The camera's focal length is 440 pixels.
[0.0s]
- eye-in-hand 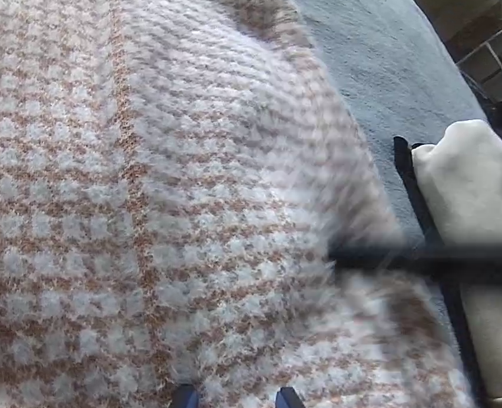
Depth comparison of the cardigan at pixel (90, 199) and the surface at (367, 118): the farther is the surface at (367, 118).
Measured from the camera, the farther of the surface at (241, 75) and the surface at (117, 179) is the surface at (241, 75).
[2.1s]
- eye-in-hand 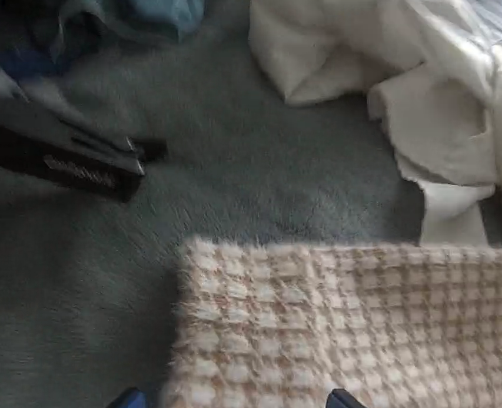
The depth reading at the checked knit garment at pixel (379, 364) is 17 cm.
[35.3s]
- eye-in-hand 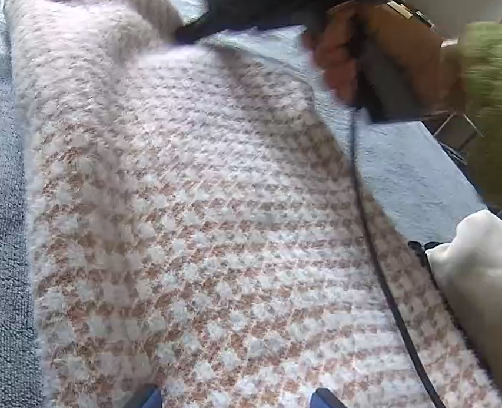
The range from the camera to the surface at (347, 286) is 24 cm.
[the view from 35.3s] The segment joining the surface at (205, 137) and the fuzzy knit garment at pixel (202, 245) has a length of 8 cm.
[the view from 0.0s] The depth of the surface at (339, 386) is 17 cm.
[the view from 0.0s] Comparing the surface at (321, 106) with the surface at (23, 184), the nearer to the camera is the surface at (23, 184).
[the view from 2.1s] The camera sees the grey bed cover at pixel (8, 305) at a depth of 16 cm.
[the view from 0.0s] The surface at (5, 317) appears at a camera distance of 12 cm.
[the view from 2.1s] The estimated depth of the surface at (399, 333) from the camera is 19 cm.
